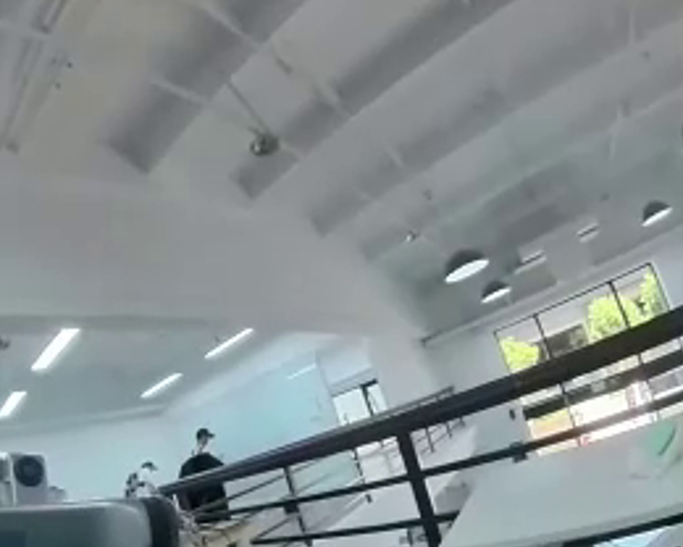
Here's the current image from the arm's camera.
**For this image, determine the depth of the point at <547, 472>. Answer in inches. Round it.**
About 43 in.

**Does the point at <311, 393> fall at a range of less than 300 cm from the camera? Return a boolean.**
False

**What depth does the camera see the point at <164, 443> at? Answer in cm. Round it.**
About 615 cm.

